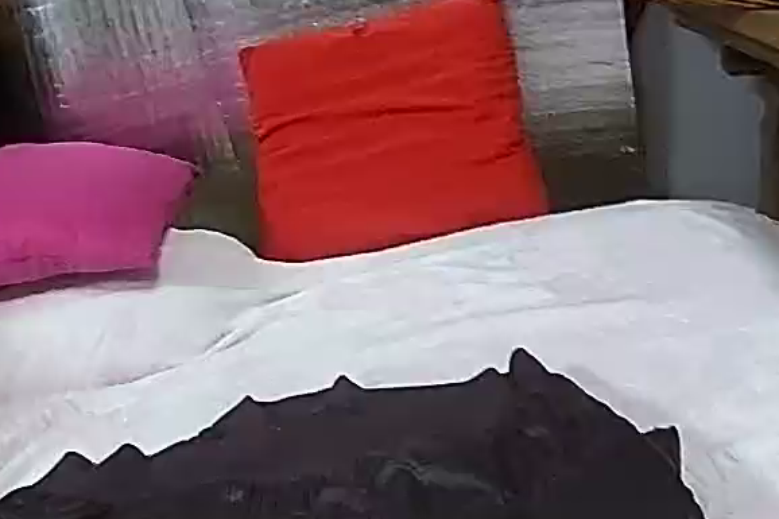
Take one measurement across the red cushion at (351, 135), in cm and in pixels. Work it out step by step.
Real span ≈ 38.6 cm
Edge pixels: (258, 157), (521, 98)
Apparent span = √((521 − 258)² + (157 − 98)²) = 270 px
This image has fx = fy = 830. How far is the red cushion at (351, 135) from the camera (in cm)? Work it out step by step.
Distance from the camera = focal length × real span ÷ apparent span = 830 × 38.6 ÷ 270 = 118.7 cm
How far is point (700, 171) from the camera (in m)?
1.349
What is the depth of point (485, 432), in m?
0.581
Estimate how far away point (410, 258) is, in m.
1.003
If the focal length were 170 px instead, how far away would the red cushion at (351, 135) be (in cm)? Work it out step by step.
Distance from the camera = focal length × real span ÷ apparent span = 170 × 38.6 ÷ 270 = 24.3 cm
